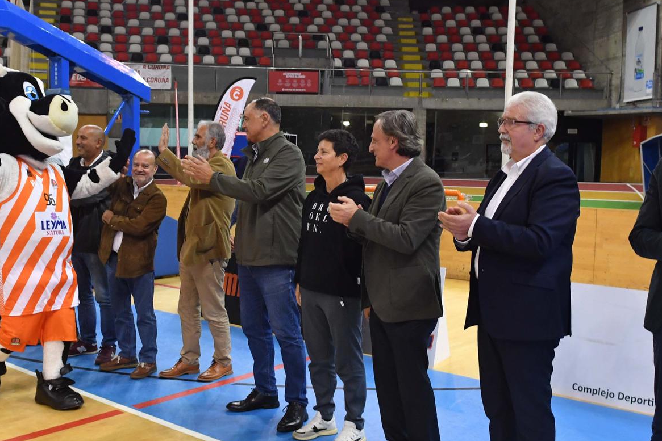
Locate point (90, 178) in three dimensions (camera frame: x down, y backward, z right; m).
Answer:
(-0.30, -5.39, -1.75)

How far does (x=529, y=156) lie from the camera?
119 inches

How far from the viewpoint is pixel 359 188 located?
3737 millimetres

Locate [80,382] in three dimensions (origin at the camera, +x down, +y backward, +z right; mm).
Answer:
(1128, -5137, -1744)

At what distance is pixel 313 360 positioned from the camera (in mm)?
4023

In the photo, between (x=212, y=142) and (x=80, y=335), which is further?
(x=80, y=335)

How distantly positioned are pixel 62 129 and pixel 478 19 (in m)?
20.2

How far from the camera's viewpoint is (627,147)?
1817 centimetres

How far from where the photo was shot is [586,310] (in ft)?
16.2

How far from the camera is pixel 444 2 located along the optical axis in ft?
79.8

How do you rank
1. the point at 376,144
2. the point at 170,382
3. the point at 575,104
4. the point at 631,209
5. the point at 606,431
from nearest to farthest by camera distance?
the point at 376,144 → the point at 606,431 → the point at 170,382 → the point at 631,209 → the point at 575,104

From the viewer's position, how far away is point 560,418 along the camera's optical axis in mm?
4508

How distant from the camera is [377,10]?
22.8 metres

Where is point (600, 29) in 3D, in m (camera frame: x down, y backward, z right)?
(-4.96, -19.26, 7.03)

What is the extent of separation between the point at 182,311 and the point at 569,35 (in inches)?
724

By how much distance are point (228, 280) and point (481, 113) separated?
13.5 meters

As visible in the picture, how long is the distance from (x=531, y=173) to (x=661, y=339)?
32.0 inches

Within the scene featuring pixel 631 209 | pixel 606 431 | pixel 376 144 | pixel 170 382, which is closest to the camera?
pixel 376 144

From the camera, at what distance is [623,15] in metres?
18.2

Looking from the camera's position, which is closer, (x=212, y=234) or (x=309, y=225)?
(x=309, y=225)

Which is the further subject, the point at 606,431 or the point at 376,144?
the point at 606,431

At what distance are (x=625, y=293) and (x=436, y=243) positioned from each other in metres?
1.95

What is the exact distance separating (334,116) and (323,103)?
0.76 meters
